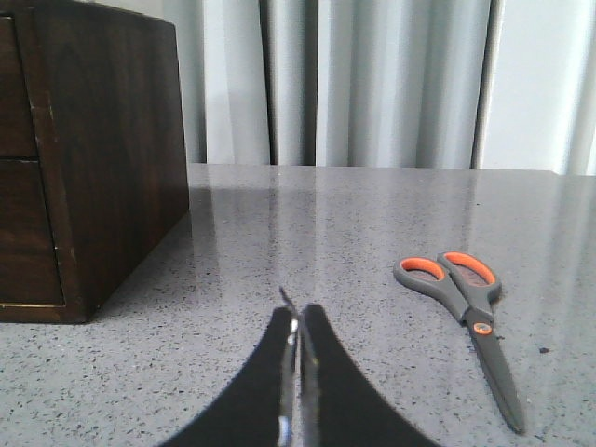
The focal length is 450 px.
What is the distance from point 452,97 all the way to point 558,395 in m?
0.553

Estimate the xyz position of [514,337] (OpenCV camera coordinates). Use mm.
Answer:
(139, 81, 300)

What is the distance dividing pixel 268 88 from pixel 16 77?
510 millimetres

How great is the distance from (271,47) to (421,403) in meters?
0.596

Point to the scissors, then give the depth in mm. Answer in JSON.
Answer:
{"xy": [467, 319], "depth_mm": 308}

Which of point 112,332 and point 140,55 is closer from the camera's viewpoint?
point 112,332

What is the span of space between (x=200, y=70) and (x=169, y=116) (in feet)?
1.018

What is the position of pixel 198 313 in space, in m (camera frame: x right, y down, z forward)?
(-0.073, 0.071, 0.327)

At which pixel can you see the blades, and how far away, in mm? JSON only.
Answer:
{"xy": [497, 377], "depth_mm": 254}

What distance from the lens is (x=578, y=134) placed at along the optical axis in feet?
2.258

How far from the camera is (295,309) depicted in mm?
333

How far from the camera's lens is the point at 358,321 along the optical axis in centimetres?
31.7

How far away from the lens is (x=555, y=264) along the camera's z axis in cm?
40.4

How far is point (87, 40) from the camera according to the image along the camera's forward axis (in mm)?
300

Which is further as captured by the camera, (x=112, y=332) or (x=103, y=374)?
(x=112, y=332)

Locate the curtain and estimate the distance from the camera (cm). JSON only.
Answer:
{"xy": [372, 84], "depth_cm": 72.8}

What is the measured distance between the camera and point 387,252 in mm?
429

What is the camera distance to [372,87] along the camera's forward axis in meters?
0.730

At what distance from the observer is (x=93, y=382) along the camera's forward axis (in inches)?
10.23

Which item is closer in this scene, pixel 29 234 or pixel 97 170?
pixel 29 234
